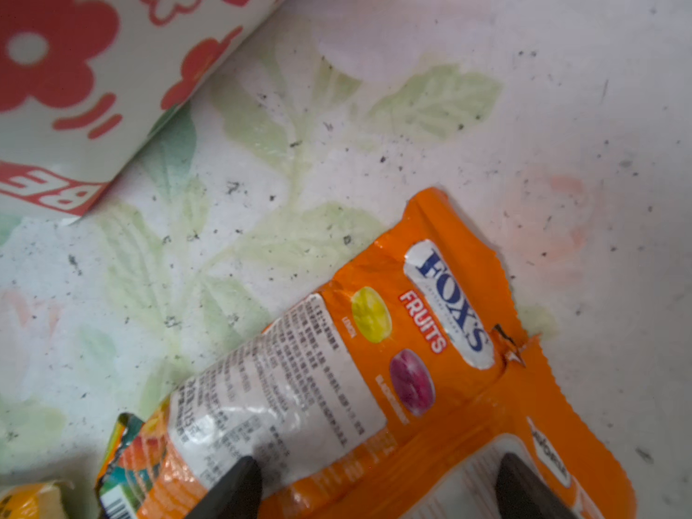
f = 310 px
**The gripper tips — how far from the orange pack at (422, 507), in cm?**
1.7 cm.

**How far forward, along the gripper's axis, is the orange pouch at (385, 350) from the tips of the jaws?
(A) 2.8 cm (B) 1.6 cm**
B

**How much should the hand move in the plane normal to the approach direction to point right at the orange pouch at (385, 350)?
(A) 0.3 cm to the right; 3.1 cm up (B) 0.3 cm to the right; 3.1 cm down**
A

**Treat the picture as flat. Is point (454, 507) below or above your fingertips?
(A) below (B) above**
A

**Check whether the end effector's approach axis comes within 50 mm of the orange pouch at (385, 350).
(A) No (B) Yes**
B

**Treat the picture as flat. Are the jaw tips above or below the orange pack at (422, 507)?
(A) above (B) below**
A

